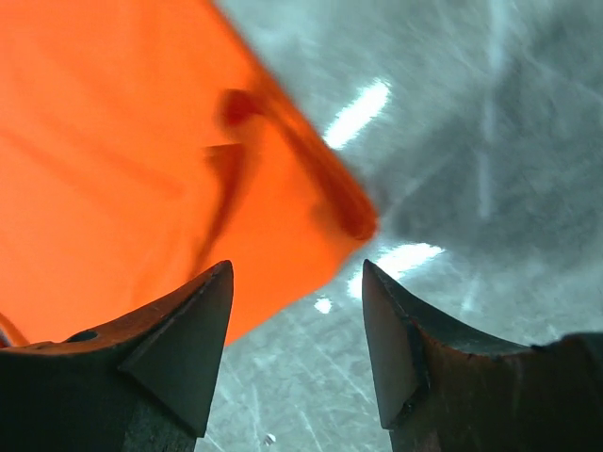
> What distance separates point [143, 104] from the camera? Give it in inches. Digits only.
7.9
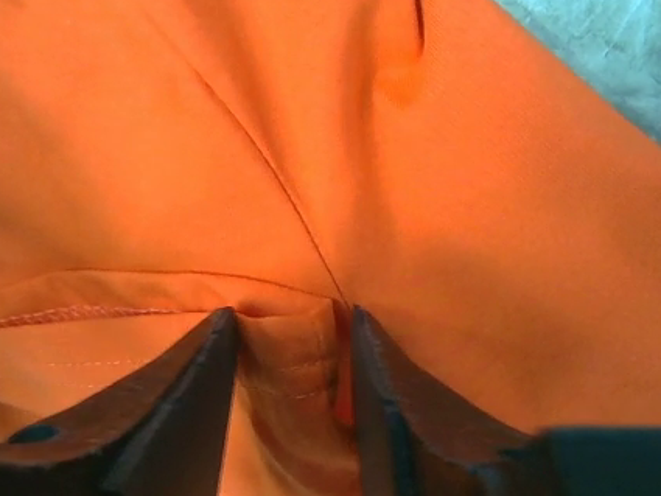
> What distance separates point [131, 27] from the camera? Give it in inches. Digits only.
5.4
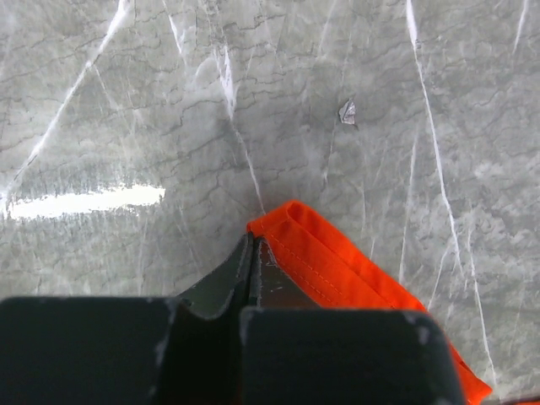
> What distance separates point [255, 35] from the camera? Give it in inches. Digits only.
5.8
